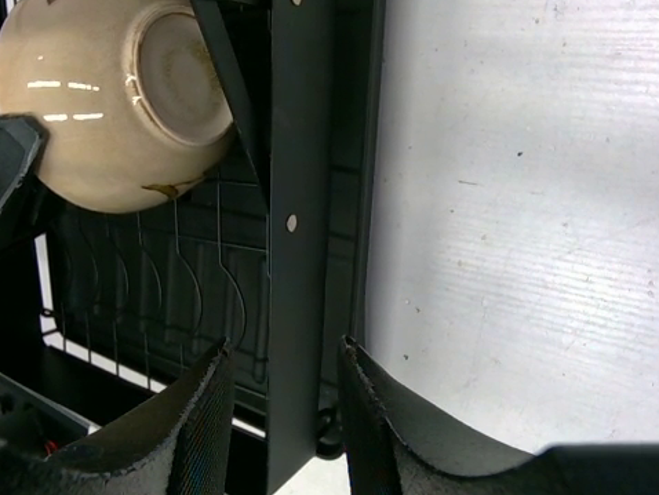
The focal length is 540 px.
bowl pixel	(116, 82)
